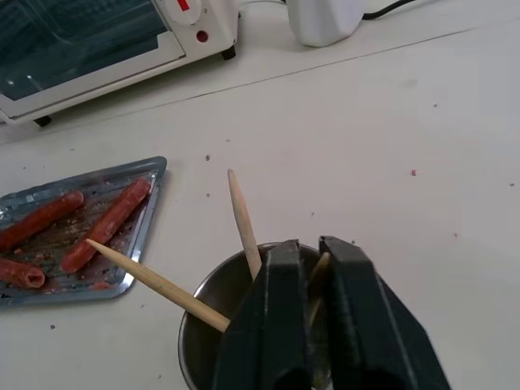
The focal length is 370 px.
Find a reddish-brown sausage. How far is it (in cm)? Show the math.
Pixel: (23, 275)
Endpoints: (18, 286), (23, 263)
Span in the image = √((23 - 18)² + (286 - 263)²) = 24 px
Actual span ≈ 1.9 cm
Distance = focal length × actual span / span in the image = 370 × 1.9 / 24 = 29.3 cm
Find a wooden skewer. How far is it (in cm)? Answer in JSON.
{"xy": [147, 276], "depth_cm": 14.4}
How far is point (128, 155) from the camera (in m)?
0.409
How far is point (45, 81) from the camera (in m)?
0.457
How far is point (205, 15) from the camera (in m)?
0.405
